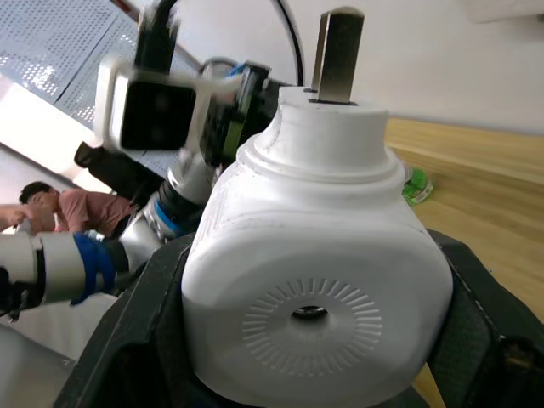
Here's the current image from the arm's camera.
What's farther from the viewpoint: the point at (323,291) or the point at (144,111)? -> The point at (144,111)
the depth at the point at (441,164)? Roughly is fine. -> 442 mm
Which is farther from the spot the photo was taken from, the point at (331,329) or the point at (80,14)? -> The point at (80,14)
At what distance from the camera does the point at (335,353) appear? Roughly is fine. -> 75 mm
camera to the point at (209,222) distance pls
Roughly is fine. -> 71 mm
